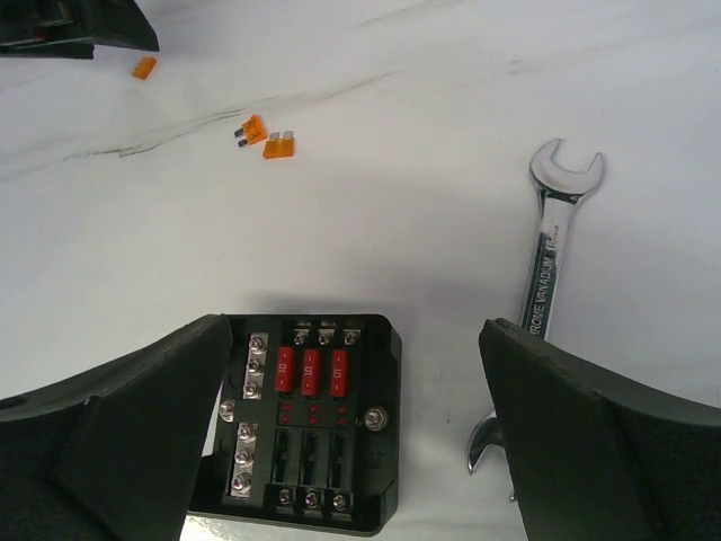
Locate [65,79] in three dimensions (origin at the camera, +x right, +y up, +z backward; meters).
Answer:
(-0.238, 0.155, -0.349)

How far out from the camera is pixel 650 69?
0.233 meters

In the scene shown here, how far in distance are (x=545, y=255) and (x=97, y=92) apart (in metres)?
0.341

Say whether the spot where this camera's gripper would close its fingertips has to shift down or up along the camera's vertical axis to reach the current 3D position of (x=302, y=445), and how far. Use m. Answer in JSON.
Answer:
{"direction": "down", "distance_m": 0.055}

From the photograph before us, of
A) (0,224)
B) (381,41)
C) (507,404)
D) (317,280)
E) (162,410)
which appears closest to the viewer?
(162,410)

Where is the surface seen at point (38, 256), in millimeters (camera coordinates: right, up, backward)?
(-218, 11, -294)

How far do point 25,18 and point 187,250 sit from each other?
0.141 metres

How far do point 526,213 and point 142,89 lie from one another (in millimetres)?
285

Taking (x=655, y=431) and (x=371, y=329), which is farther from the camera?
(x=371, y=329)

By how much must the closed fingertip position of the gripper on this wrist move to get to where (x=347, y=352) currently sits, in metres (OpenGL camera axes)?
(-0.001, -0.016, -0.043)

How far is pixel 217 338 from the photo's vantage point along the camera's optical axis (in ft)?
0.450

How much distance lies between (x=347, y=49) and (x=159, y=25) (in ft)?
0.547

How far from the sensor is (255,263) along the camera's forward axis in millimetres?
251

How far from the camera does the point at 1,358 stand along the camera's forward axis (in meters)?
0.272

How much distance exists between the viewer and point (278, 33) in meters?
0.308

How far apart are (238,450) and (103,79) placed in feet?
1.007

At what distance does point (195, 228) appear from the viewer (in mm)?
269

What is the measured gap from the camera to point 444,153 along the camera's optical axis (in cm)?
24.6

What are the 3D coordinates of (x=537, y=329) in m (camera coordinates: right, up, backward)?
(0.080, -0.026, -0.202)

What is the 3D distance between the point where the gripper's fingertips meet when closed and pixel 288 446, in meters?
0.073

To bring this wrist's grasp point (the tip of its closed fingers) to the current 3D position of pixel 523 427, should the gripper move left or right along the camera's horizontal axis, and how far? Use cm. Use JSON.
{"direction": "right", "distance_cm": 4.7}

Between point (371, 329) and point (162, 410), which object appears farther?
point (371, 329)

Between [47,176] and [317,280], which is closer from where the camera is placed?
[317,280]

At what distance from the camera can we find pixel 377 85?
10.71 inches

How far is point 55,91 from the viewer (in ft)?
1.139

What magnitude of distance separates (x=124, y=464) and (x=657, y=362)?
7.93 inches

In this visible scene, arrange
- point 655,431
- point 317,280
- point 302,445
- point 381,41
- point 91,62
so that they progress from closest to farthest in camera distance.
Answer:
point 655,431 → point 302,445 → point 317,280 → point 381,41 → point 91,62
